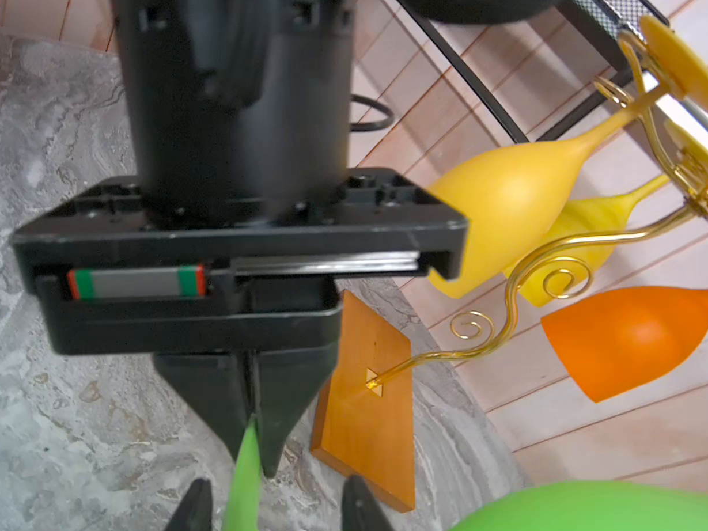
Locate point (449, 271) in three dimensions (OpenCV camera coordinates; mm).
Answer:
(21, 2, 99)

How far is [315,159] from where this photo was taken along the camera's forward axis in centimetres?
9.3

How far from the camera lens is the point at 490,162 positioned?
289 millimetres

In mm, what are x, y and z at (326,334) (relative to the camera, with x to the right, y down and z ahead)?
(-8, 17, 102)

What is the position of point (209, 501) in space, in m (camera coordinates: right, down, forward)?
(-0.034, 0.051, 0.083)

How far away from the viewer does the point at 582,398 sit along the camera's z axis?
1.998 feet

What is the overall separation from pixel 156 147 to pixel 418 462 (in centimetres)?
46.3

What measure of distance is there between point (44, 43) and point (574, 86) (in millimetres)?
653

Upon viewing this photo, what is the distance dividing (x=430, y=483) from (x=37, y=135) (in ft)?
1.770

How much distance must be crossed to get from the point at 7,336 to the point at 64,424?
72mm

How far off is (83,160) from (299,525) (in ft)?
1.251

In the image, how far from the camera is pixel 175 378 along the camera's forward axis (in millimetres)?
99

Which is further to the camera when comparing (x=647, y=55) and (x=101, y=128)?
(x=101, y=128)

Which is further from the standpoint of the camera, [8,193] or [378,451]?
[378,451]

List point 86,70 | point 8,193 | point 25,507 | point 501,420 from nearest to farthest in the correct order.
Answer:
point 25,507
point 8,193
point 86,70
point 501,420

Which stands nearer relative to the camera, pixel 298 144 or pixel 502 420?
pixel 298 144

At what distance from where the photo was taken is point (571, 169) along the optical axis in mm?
281

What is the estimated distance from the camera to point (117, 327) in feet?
0.271

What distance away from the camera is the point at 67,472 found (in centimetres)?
21.4

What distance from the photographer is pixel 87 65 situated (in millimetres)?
426

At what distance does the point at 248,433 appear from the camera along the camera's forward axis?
0.367 ft

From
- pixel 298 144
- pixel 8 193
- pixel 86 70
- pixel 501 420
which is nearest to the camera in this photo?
pixel 298 144
